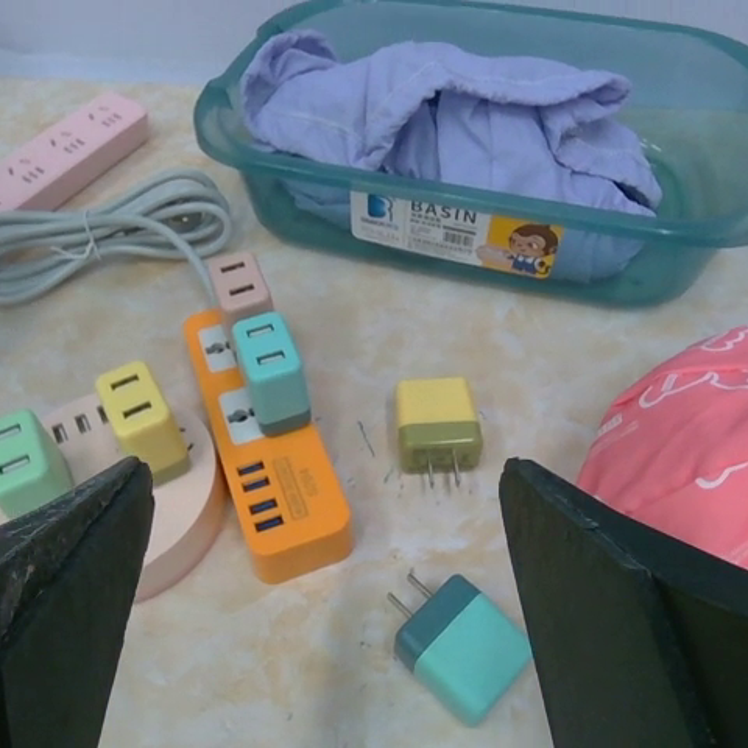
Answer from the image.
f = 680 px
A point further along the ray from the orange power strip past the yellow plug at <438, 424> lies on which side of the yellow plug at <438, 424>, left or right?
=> right
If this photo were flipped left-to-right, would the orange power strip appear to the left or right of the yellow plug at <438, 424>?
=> right
